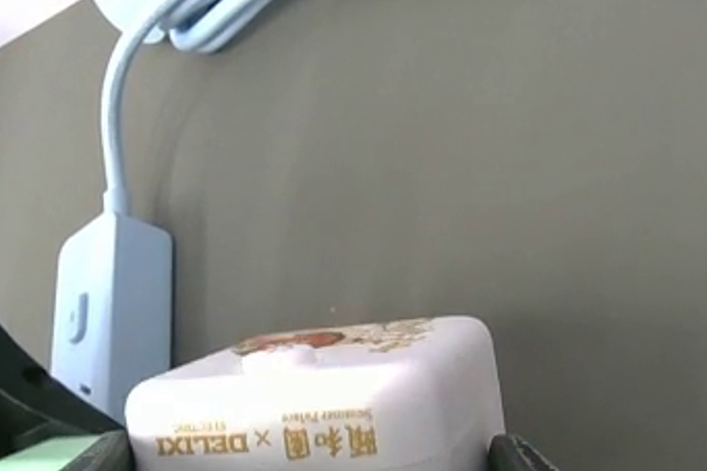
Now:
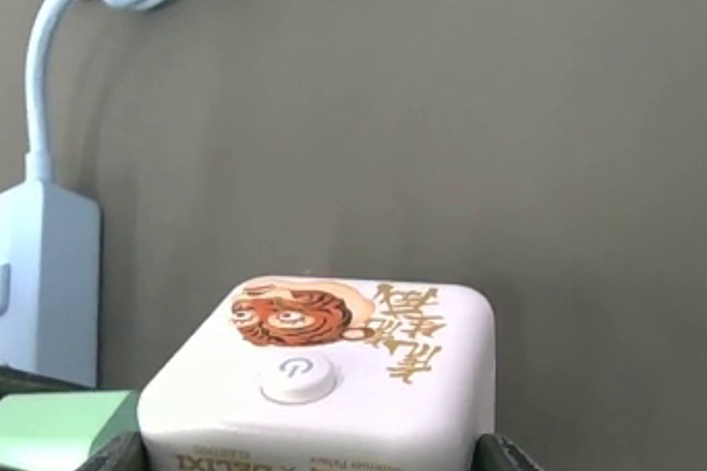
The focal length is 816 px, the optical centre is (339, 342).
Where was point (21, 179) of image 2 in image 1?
[100, 212]
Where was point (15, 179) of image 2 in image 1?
[95, 213]
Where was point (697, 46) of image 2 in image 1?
out of view
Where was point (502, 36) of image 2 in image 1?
[521, 76]
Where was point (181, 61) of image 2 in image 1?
[239, 100]
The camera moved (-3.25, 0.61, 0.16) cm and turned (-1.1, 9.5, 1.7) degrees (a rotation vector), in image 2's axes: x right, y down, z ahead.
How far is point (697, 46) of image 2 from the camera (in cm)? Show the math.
Match in image 1: out of view, so can't triangulate
Depth by eye ≈ 17.9 cm
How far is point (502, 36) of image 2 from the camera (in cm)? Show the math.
Match in image 1: (521, 76)
Lens distortion: small
Without the rotation = (521, 76) rotated by (1.1, -9.5, -1.7) degrees = (376, 61)
Shift in x = 376 - 502 = -126 px
Pixels from centre = 376 - 339 = 37 px
Depth = (focal length * move right - pixels from centre * move ahead) / shift = (816 * (-3.25) - 37 * 0.16) / (-126) = (-2652 - 5.92) / (-126) = -2657.92 / (-126) = 21.1 cm
